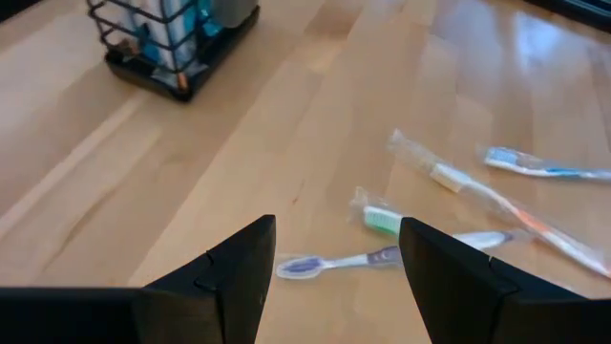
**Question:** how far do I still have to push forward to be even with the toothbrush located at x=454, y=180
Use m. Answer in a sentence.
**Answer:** The forward offset of the toothbrush located at x=454, y=180 from the gripper's fingertips along the tool axis is 0.154 meters.

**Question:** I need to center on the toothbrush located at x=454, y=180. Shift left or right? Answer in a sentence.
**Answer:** The toothbrush located at x=454, y=180 is positioned to the gripper's right.

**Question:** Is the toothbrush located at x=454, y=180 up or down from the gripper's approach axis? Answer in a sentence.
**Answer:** For pointing at the toothbrush located at x=454, y=180, the required vertical shift in gripper coordinates is down.

